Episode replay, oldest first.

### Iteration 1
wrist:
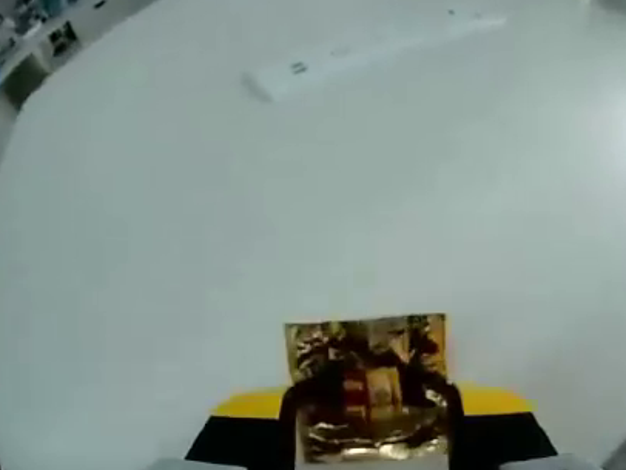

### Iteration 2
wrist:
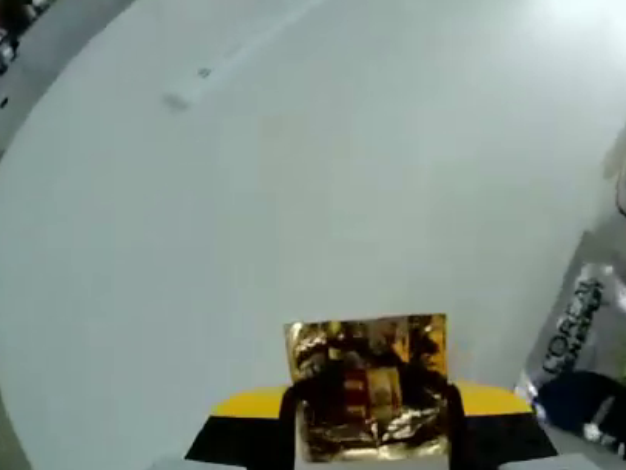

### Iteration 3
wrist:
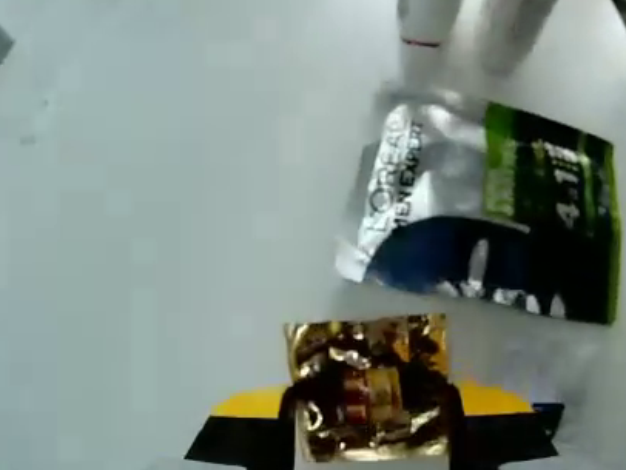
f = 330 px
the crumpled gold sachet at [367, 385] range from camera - 11 centimeters
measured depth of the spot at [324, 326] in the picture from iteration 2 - 13 centimeters
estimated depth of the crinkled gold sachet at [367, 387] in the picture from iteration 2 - 11 centimeters
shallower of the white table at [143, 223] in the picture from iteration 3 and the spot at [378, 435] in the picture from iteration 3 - The spot at [378, 435] in the picture from iteration 3
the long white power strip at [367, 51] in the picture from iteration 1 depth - 26 centimeters
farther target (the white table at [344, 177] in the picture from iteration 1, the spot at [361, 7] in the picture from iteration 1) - The spot at [361, 7] in the picture from iteration 1
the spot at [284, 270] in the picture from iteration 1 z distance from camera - 18 centimeters
